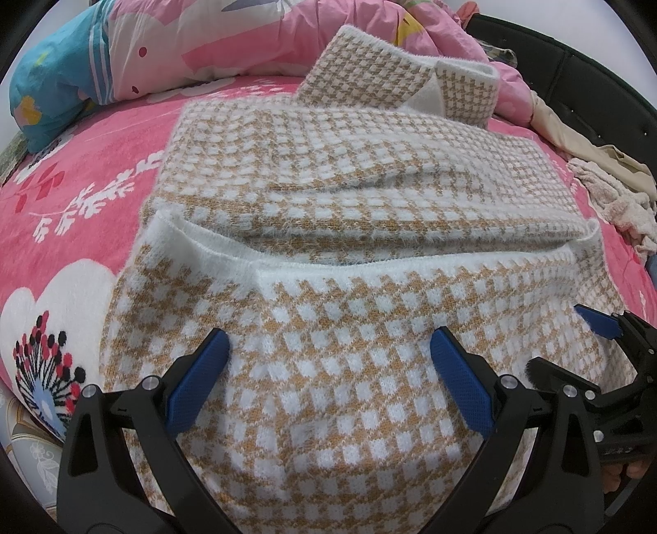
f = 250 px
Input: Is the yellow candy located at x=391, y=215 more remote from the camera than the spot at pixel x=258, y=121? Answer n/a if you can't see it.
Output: n/a
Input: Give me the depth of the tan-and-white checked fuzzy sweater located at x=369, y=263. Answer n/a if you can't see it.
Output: approx. 4.8 in
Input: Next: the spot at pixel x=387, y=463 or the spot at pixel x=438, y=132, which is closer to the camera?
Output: the spot at pixel x=387, y=463
